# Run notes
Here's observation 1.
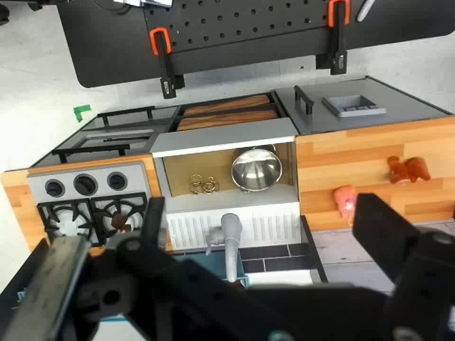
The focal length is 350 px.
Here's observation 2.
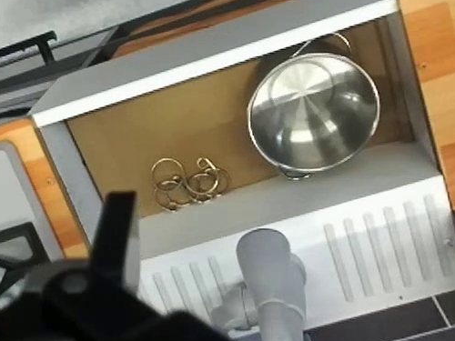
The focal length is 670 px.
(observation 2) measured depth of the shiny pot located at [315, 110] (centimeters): 63.7
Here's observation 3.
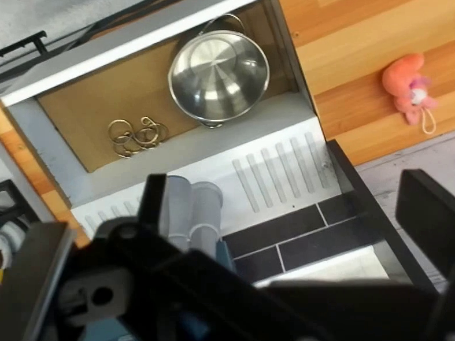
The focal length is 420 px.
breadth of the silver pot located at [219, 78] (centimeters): 11.8
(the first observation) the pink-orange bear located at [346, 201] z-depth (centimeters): 77.9
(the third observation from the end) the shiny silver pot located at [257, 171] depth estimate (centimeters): 86.5
